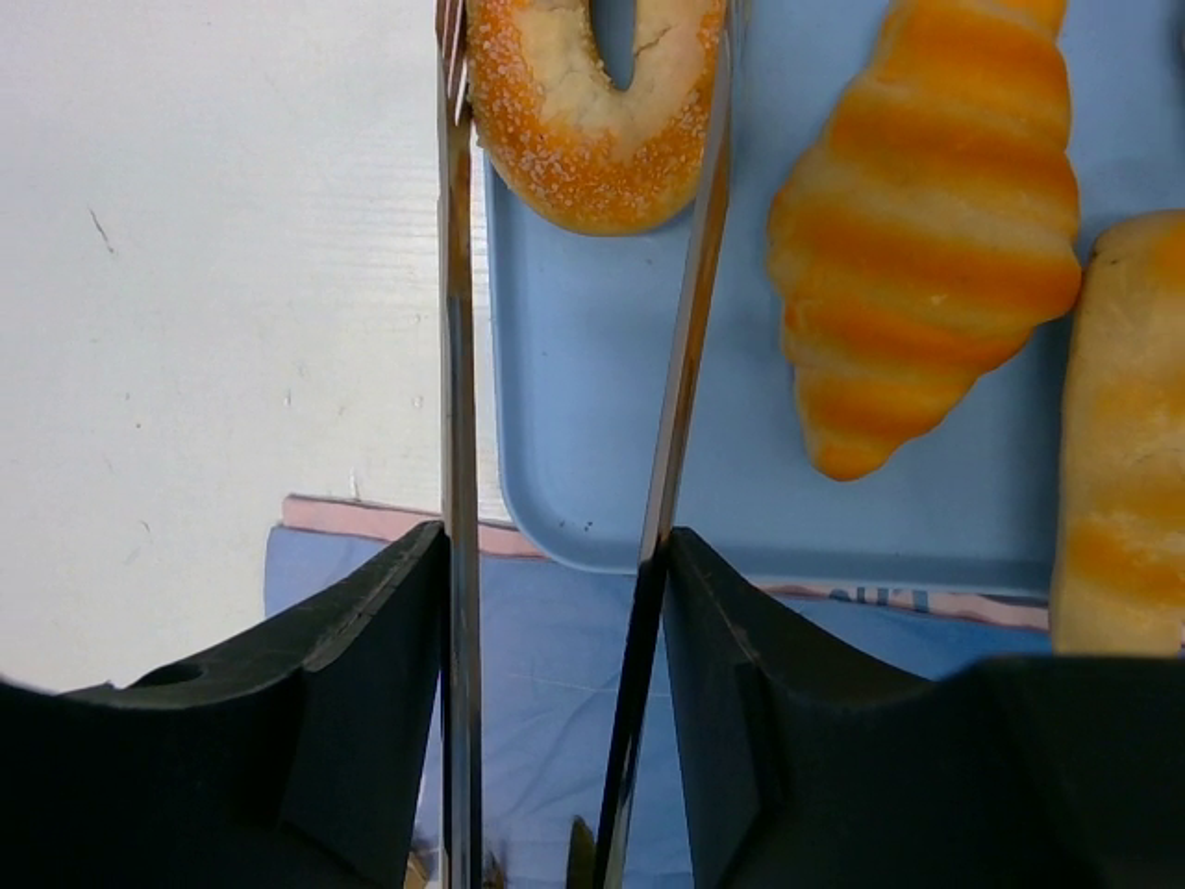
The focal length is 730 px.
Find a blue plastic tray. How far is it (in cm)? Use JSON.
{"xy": [960, 513], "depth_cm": 23.6}
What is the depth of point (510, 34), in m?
0.176
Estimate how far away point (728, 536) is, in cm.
25.0
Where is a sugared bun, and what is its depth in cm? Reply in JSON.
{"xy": [602, 158], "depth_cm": 18.2}
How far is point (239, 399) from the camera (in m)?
0.270
